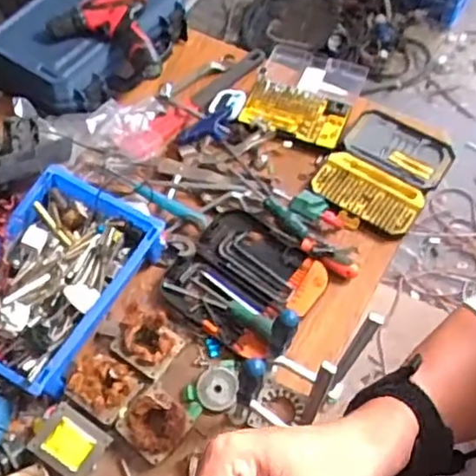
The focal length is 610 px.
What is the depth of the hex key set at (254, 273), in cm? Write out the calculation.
Edges: (175, 261), (291, 341)
Real size ≈ 22.5 cm
Size in pixels = √((291 − 175)² + (341 − 261)²) = 141 px
Distance = focal length × real size / size in pixels = 610 × 22.5 / 141 = 97.3 cm
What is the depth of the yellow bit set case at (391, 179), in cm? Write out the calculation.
Edges: (416, 121), (353, 216)
Real size ≈ 20.3 cm
Size in pixels = √((416 − 353)² + (216 − 121)²) = 114 px
Distance = focal length × real size / size in pixels = 610 × 20.3 / 114 = 108.6 cm
